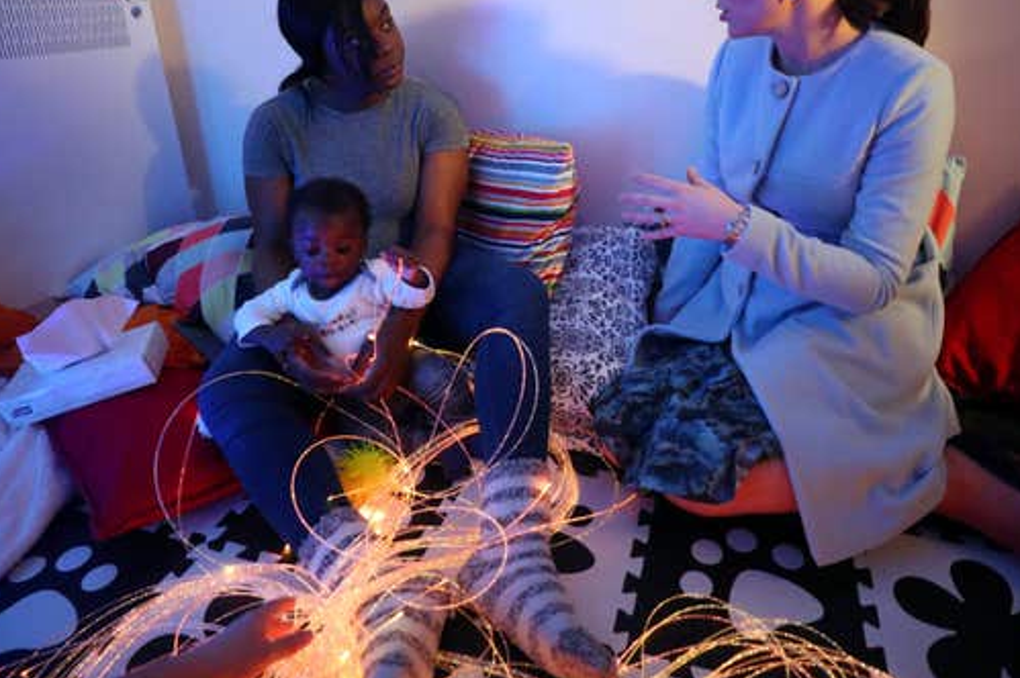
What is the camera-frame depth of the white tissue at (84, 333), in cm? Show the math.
Opposite edges: (18, 350), (137, 304)
Real size parallel to the image plane ≈ 30.1 cm
Size in pixels = sqrt((137 - 18)^2 + (350 - 304)^2) = 128 px
Focal length ≈ 630 px
Depth = focal length * real size / size in pixels = 630 * 30.1 / 128 = 148.1 cm
